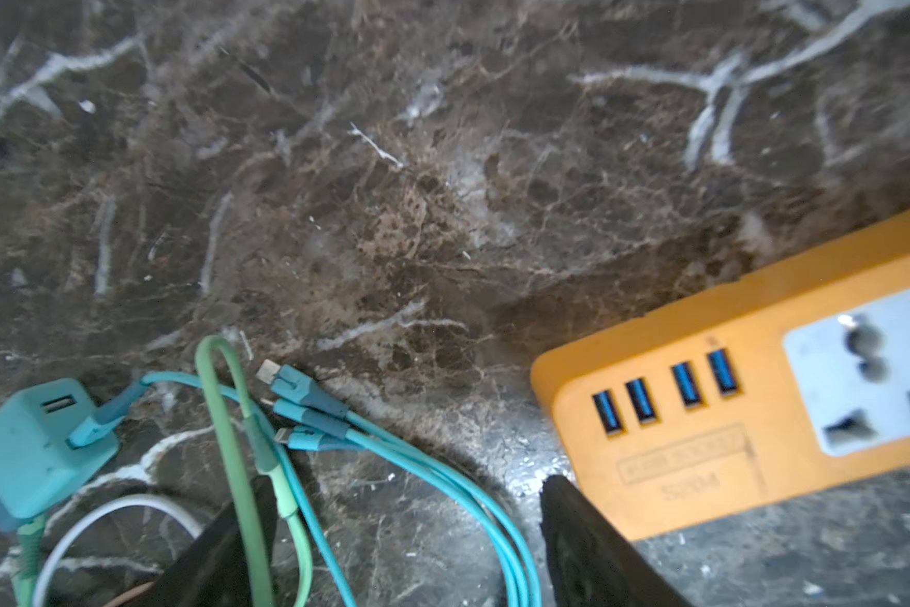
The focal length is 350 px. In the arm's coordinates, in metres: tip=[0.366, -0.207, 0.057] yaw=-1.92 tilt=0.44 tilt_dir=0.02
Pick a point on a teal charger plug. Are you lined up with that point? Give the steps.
Teal charger plug: at (21, 467)
Where the gripper would land: (424, 427)
Error right in the image ≈ -0.163 m
Error up in the image ≈ -0.016 m
Image right, in the arm's axes = (cos(yaw), sin(yaw)) = (cos(-1.92), sin(-1.92)) = (-0.342, -0.940)
Image up, in the arm's axes = (-sin(yaw), cos(yaw)) = (0.940, -0.342)
Move = error right * image right + error up * image up = -0.163 * (-0.342, -0.940) + (-0.016) * (0.940, -0.342) = (0.041, 0.159) m
Target = tip + move = (0.366, -0.207) + (0.041, 0.159) = (0.407, -0.048) m
Length of the move = sqrt(0.041^2 + 0.159^2) = 0.164 m
Lined up (within 0.02 m)? 0.164 >= 0.02, so no
